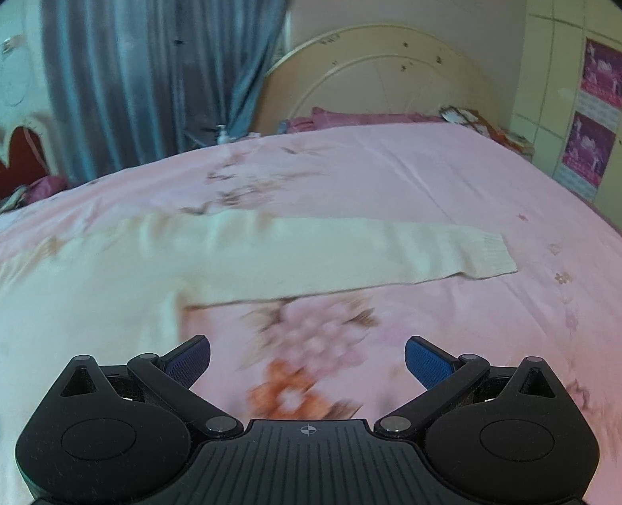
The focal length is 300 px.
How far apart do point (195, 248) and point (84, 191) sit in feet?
1.215

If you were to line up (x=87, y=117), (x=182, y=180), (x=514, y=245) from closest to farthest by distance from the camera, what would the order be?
(x=514, y=245) < (x=182, y=180) < (x=87, y=117)

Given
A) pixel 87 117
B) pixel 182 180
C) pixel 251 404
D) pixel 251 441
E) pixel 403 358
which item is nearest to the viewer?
pixel 251 441

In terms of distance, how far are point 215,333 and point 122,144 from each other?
5.254 ft

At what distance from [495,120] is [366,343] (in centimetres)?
251.0

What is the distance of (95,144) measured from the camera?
4.070 ft

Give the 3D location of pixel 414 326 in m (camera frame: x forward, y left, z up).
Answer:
(0.247, -0.093, -0.065)

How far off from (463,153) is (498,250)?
314 millimetres

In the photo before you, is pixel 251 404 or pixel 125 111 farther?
pixel 125 111

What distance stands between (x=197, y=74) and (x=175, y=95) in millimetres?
160

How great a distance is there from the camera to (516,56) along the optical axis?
156.5cm

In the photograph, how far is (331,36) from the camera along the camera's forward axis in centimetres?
131.9

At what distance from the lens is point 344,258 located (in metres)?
0.316

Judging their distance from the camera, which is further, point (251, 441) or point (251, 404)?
point (251, 404)

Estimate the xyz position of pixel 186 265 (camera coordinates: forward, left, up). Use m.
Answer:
(0.309, 0.138, -0.013)

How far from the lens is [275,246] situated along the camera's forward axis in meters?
0.336

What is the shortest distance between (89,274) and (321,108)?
5.191ft

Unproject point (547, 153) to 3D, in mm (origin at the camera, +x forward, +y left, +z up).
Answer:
(1710, -1888, 819)

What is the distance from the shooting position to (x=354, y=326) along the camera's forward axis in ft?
0.821

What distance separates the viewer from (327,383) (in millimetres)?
209

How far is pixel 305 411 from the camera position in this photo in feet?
0.632

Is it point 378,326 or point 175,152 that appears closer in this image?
point 378,326

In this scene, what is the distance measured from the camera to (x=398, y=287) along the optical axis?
11.12 inches
